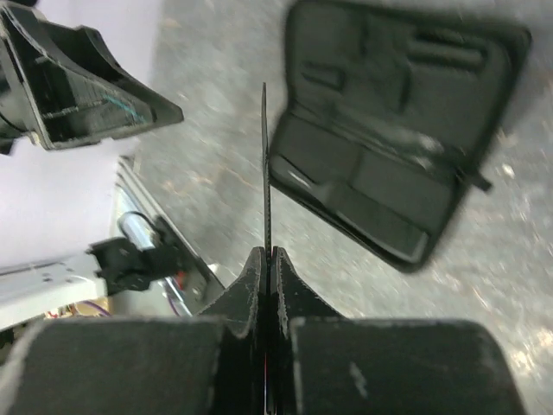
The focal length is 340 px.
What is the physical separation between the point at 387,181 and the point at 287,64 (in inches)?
6.74

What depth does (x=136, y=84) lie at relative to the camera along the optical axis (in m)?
0.296

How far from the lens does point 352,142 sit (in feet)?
1.117

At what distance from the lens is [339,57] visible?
0.314 meters

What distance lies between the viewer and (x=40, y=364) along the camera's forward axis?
32mm

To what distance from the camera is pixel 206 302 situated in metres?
0.582

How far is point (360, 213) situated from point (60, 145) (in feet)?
0.884

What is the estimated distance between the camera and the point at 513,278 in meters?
0.262

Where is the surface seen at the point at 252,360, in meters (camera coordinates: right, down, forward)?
(-0.003, 0.022, 0.048)

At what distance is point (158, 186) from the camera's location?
67.6cm

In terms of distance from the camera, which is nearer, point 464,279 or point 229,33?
point 464,279

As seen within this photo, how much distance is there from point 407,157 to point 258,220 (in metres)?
0.228

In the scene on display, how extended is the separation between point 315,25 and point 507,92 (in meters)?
0.178

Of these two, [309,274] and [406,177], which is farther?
[309,274]

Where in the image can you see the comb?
(265, 173)

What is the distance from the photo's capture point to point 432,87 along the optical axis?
0.260m

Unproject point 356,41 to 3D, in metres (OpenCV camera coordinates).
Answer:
(0.071, -0.146, 0.294)

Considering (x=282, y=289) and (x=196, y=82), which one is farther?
(x=196, y=82)
